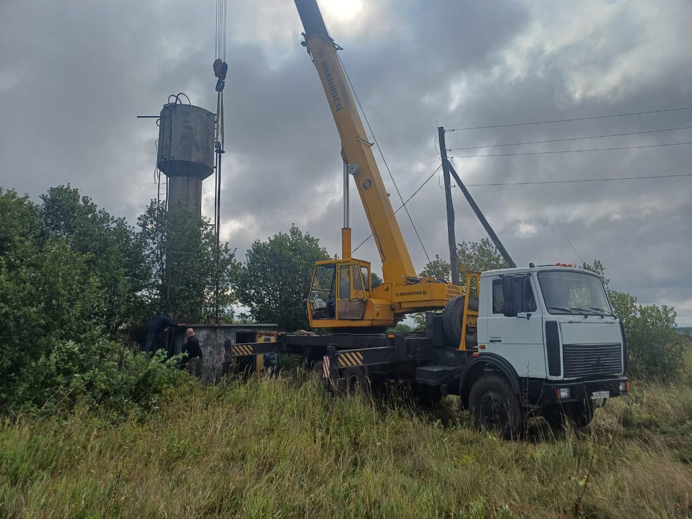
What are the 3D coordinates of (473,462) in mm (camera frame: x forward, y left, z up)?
(5559, -1416, -2249)

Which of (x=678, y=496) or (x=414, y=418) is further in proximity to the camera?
(x=414, y=418)

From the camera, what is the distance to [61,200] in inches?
597

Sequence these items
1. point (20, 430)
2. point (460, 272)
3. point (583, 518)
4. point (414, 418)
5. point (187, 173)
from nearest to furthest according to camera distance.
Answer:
point (583, 518), point (20, 430), point (414, 418), point (460, 272), point (187, 173)

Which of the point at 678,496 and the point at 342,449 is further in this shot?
the point at 342,449

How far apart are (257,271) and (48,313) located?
10.7 m

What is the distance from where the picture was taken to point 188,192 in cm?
1892

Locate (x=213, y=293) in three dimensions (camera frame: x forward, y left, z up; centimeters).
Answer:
(1691, 445, -114)

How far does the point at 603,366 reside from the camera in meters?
7.37

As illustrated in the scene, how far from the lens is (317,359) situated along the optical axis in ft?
38.3

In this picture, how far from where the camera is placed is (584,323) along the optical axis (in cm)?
723

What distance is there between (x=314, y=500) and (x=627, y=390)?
17.8 feet

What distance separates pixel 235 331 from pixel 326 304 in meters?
3.06

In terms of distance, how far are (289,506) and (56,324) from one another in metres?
5.67

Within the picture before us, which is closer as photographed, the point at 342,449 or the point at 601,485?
the point at 601,485

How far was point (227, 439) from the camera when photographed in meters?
5.97

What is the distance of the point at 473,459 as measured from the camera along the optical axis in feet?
18.5

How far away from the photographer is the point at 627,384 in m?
7.51

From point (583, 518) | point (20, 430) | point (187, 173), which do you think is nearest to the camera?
point (583, 518)

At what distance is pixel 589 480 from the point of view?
4.98 m

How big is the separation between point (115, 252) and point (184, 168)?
5.14 meters

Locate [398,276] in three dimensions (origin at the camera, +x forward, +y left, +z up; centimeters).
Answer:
(1192, -124, -40)

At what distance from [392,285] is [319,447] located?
640cm
